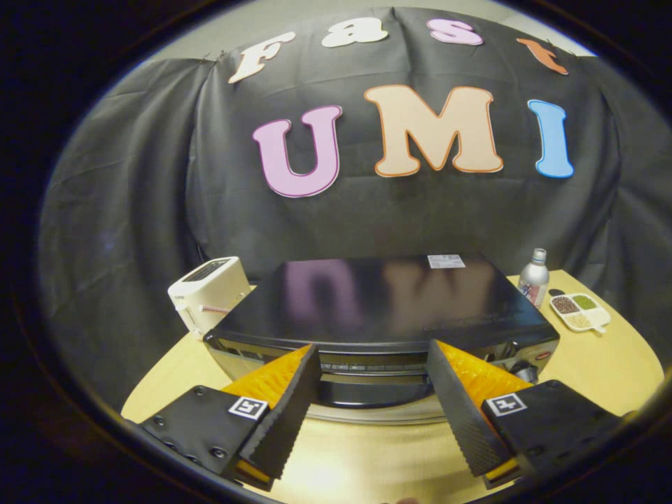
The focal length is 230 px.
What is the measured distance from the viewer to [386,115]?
52.4cm

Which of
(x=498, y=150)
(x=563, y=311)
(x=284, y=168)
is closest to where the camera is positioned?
(x=563, y=311)

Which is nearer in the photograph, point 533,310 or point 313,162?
point 533,310

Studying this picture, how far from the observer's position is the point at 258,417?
0.06m

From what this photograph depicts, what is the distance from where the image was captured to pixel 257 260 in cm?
81.6

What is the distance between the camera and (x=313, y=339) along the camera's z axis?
18.3cm

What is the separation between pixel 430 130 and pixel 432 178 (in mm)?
162

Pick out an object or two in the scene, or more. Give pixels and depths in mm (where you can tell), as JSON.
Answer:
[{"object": "toaster oven", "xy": [381, 308], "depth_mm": 215}, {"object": "bottle", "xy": [534, 278], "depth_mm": 306}, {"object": "divided dish", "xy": [579, 311]}]

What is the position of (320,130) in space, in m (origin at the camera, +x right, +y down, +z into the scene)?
(-0.064, -0.407, 0.588)

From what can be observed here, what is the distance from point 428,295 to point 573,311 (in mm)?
486

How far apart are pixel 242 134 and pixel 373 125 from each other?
0.44 m

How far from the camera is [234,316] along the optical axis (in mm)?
233

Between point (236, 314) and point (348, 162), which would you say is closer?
point (236, 314)

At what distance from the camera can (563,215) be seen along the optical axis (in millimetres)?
470

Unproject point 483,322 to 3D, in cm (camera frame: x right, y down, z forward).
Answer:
(12.6, 7.1, 16.1)

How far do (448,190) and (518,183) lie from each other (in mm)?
235

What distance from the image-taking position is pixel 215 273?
461 millimetres

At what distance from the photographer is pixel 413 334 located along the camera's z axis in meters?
0.17
